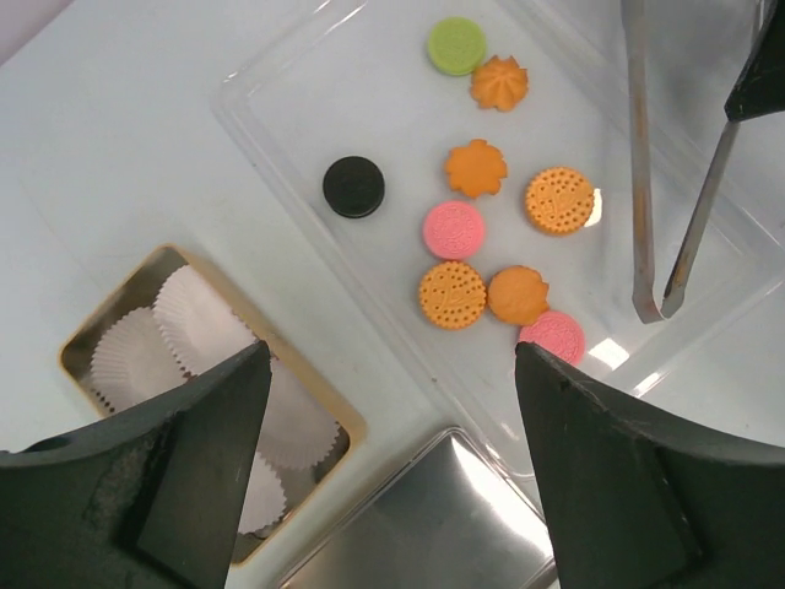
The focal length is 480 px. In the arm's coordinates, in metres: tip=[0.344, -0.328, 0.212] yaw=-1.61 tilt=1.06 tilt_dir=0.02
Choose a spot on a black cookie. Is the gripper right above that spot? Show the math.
Black cookie: pixel (352, 184)
Going straight down, the gripper lands at: (425, 371)
Gap right in the picture ≈ -0.050 m
Gap up in the picture ≈ 0.138 m
Picture right, in the arm's axes = (cos(yaw), sin(yaw)) = (cos(-1.61), sin(-1.61)) = (-0.039, -0.999)
Picture up, in the arm's axes = (-sin(yaw), cos(yaw)) = (0.999, -0.039)
Move = gap right * picture right + gap up * picture up = -0.050 * (-0.039, -0.999) + 0.138 * (0.999, -0.039) = (0.140, 0.045) m
New position = tip + move = (0.344, -0.328) + (0.140, 0.045) = (0.484, -0.283) m
Distance to move = sqrt(0.140^2 + 0.045^2) = 0.147 m
Lined up (within 0.02 m)? 0.147 >= 0.02, so no
